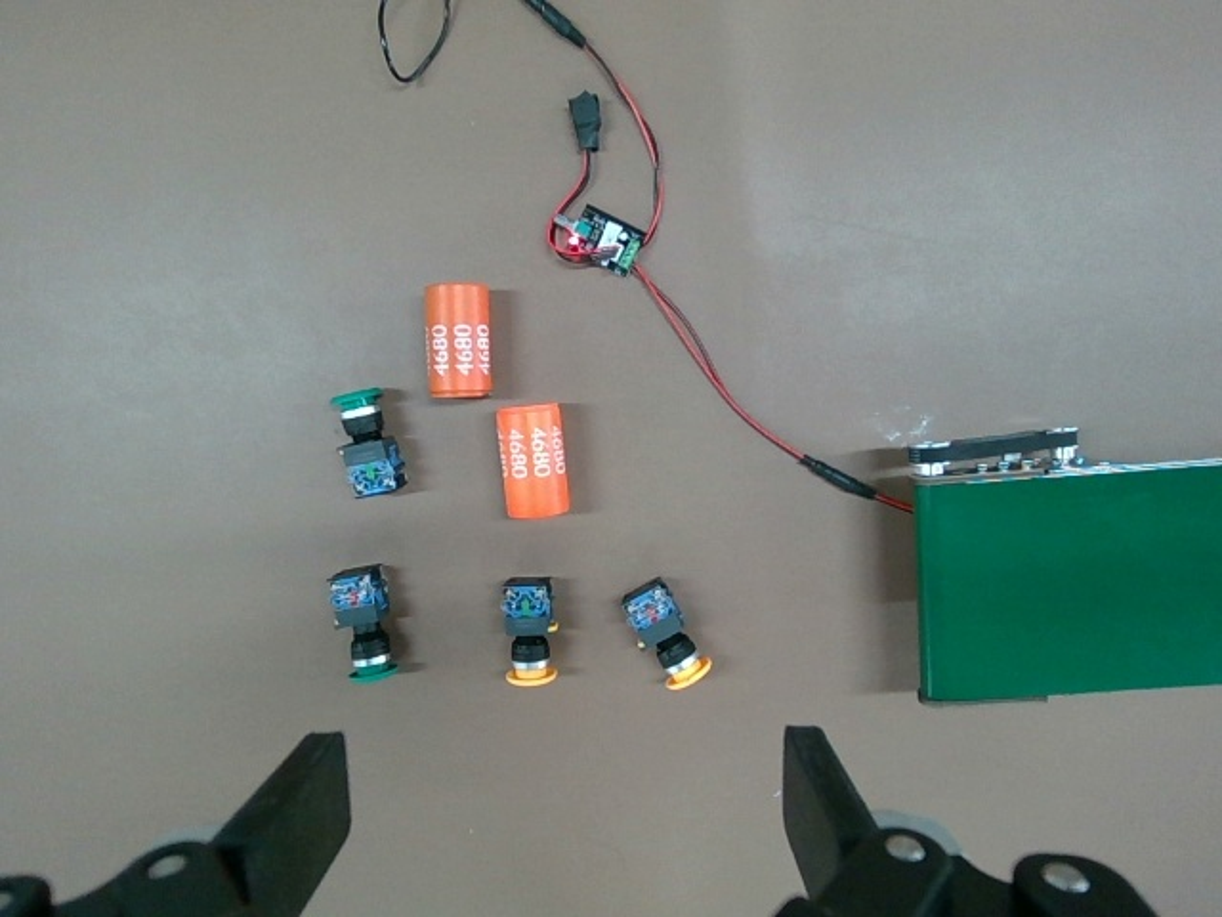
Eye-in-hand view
The breadth of the orange cylinder at 455,306 is about 0.04 m.
The length of the orange cylinder at 455,306 is about 0.08 m.
The orange cylinder at 455,306 appears at a camera distance of 0.52 m.
